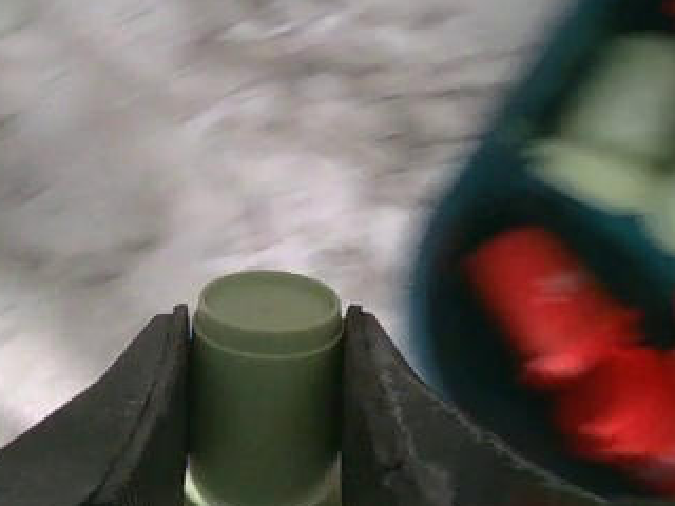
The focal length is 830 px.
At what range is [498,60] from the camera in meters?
0.263

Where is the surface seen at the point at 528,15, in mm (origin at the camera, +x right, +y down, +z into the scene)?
(59, -73, 259)

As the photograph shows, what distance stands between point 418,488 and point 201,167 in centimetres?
23.7

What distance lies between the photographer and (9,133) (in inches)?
12.67

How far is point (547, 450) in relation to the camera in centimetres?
23.3

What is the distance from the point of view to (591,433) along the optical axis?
228 mm

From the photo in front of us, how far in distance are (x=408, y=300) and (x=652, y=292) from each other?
0.284 ft

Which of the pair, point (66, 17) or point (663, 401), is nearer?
point (663, 401)

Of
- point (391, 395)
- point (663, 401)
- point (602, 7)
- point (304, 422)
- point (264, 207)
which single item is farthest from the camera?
point (264, 207)

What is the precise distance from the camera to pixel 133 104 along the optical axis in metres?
0.303

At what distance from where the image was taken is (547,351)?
23.4cm

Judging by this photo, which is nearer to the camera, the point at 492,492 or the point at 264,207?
the point at 492,492

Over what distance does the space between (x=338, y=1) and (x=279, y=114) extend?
0.141 ft

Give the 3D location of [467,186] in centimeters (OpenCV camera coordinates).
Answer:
(3.2, -1.6, 20.7)

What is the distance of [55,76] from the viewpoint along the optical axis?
31.2 centimetres

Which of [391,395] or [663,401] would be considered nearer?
[391,395]

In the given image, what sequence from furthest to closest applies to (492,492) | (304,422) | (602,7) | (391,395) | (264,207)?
(264,207)
(602,7)
(304,422)
(391,395)
(492,492)

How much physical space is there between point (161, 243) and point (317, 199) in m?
0.064

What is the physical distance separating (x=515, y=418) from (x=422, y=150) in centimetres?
9.1

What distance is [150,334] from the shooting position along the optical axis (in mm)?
127

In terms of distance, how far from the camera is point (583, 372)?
23.8 cm

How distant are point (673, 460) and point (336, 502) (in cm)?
13.4

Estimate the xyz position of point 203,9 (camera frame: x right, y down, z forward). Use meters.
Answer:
(-0.048, -0.087, 0.290)
